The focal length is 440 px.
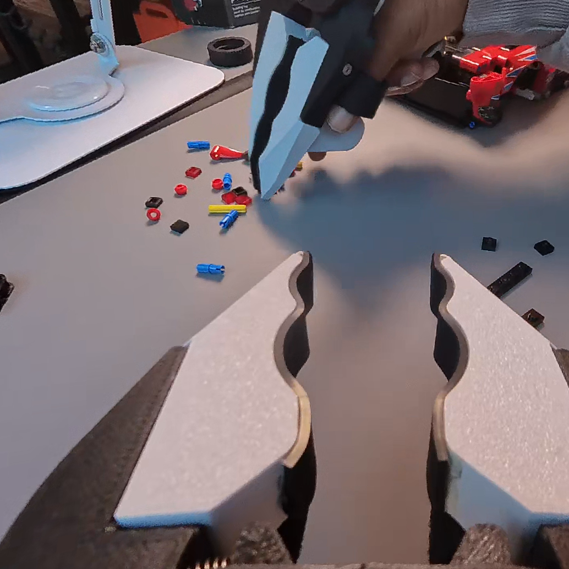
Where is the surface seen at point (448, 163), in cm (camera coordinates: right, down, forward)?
(12.2, -8.8, 30.8)

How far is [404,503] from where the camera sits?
158mm

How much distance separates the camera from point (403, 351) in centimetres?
20.4

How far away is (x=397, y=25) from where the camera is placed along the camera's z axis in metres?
0.232

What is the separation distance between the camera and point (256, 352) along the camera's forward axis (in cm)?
9.5

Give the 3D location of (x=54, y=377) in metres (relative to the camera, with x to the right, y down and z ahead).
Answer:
(-0.100, 0.043, 0.227)

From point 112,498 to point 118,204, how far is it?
0.274 metres

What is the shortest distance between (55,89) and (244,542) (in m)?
0.454

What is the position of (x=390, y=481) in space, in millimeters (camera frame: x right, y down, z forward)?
(42, 77, 164)

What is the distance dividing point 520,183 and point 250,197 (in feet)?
0.605

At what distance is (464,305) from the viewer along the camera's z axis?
10.0 cm

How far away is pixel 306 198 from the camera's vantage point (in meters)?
0.299

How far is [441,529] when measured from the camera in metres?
0.148

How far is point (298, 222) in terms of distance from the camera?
282mm

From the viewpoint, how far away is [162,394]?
88 mm
